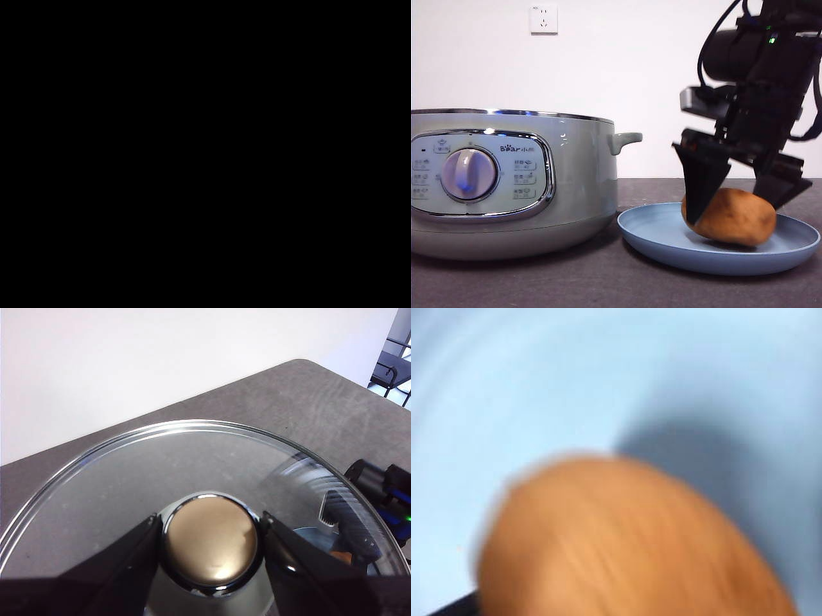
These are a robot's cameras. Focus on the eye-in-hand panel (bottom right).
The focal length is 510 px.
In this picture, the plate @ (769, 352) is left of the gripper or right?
Right.
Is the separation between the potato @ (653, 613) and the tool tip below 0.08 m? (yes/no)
Yes.
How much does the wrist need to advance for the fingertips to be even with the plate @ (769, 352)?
2.4 cm.
